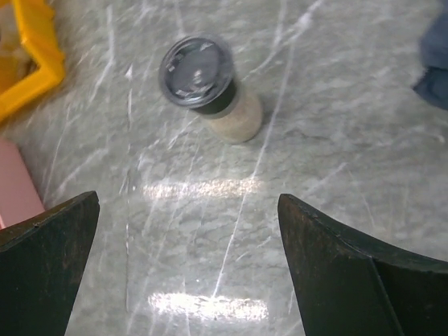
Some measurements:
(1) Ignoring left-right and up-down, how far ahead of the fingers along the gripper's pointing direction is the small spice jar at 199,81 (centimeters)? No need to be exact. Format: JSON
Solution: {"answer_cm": 12}
